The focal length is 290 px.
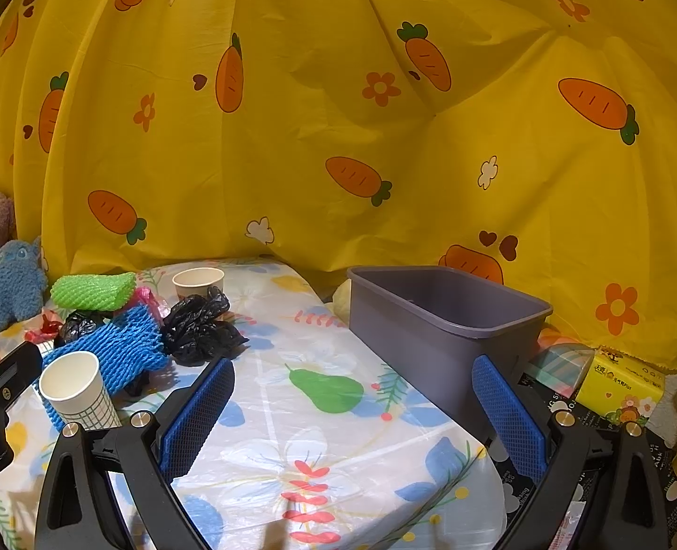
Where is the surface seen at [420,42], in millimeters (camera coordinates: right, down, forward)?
(154, -457, 417)

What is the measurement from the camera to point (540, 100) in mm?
350

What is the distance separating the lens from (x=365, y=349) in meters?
0.35

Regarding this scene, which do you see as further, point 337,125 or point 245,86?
point 337,125

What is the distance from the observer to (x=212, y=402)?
0.09 m

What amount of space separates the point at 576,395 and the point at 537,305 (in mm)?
176

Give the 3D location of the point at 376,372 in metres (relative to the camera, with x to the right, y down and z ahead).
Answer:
(0.041, 0.108, 0.306)

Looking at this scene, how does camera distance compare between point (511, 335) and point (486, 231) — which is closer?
point (511, 335)

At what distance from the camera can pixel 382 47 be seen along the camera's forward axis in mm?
465

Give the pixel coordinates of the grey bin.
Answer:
[447, 328]

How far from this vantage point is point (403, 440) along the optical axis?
0.708 ft

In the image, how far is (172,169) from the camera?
1.516ft

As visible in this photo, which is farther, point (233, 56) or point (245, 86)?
point (245, 86)

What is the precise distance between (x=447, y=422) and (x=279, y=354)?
0.667 ft

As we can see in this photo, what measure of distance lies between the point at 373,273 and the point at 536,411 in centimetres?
36.6

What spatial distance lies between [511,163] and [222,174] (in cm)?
52.3

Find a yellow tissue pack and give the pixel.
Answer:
[624, 387]

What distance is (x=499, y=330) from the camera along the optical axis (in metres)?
0.23

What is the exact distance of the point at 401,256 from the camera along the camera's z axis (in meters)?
0.71
